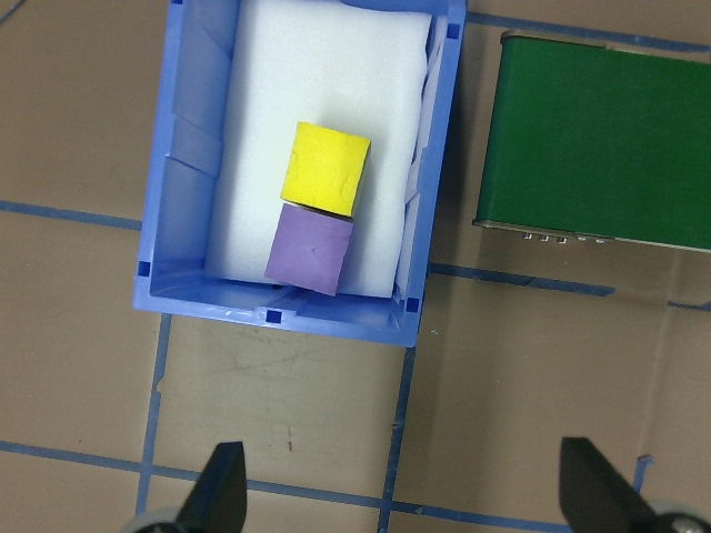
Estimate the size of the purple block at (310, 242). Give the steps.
Actual span ~ 5.9 cm
Endpoints: (299, 285), (319, 213)
Span in the image = sqrt((319 - 299)**2 + (285 - 213)**2) = 75 px
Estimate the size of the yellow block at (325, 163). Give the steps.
Actual span ~ 6.2 cm
Endpoints: (315, 207), (334, 130)
Span in the image = sqrt((334 - 315)**2 + (207 - 130)**2) = 79 px
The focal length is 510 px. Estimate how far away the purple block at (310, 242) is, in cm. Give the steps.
Depth = focal length * actual span / span in the image = 510 * 5.9 / 75 = 40.1 cm
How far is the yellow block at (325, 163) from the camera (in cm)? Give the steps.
Depth = focal length * actual span / span in the image = 510 * 6.2 / 79 = 40.0 cm
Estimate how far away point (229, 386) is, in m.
0.503
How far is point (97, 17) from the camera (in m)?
0.492
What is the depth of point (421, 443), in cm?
50.0
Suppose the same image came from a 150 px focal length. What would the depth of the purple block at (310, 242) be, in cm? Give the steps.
Depth = focal length * actual span / span in the image = 150 * 5.9 / 75 = 11.8 cm
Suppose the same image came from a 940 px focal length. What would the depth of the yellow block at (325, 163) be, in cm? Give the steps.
Depth = focal length * actual span / span in the image = 940 * 6.2 / 79 = 73.8 cm
